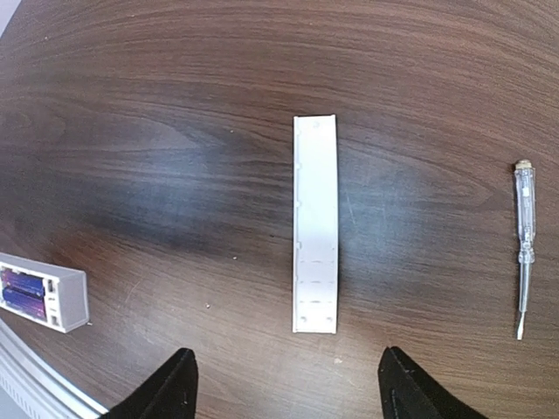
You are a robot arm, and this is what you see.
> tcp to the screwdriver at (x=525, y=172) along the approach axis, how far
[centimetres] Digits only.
10
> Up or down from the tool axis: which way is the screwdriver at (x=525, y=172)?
up
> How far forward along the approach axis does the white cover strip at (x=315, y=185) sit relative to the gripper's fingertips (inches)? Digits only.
5
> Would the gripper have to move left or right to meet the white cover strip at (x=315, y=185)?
right
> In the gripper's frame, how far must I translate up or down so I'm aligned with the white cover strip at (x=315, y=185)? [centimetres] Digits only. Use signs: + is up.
2
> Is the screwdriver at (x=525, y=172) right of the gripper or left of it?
right
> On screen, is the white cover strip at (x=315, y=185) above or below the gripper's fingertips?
above
